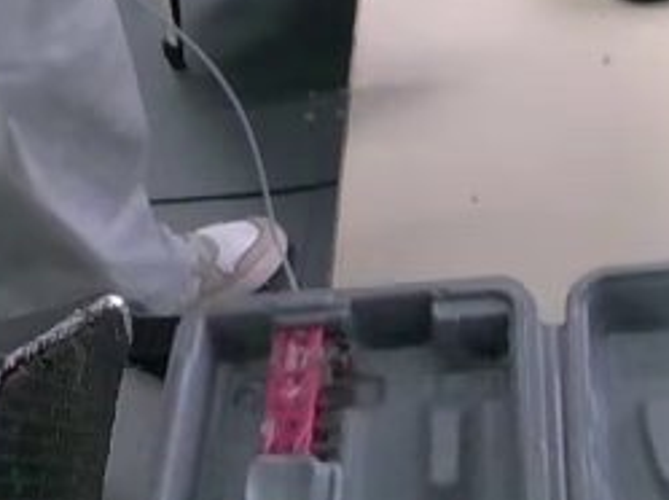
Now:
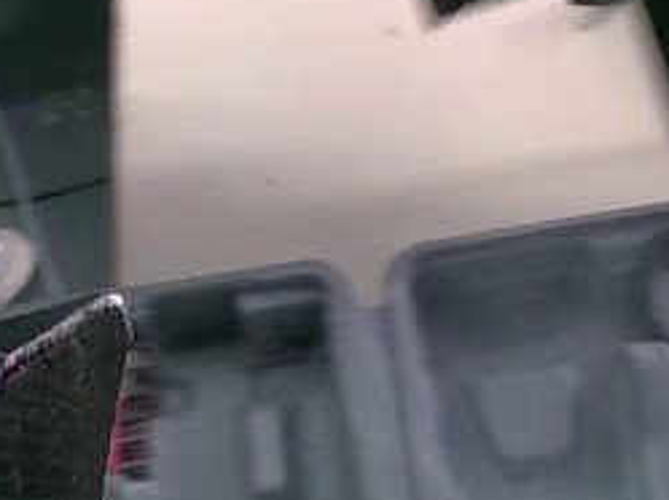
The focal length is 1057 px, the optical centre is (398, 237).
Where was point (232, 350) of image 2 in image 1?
[424, 353]
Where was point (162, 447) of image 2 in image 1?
[351, 435]
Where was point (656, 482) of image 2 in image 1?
out of view
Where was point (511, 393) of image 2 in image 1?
out of view
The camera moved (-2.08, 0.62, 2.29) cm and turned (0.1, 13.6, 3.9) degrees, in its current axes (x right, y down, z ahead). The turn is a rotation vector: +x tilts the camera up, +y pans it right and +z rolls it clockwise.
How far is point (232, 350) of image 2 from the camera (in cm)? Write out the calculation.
Match in image 1: (424, 353)
Lens distortion: small
With the camera's turn undone = (424, 353) rotated by (-0.1, -13.6, -3.9) degrees = (178, 364)
Parallax in x = 178 - 232 = -54 px
Pixels from centre = 178 - 398 = -220 px
Depth = (focal length * move right - pixels from centre * move ahead) / parallax = (1057 * (-2.08) - (-220) * 2.29) / (-54) = (-2198.56 - (-503.8)) / (-54) = -1694.76 / (-54) = 31.4 cm
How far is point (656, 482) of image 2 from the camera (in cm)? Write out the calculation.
Match in image 1: out of view, so can't triangulate
Depth ≈ 27.3 cm
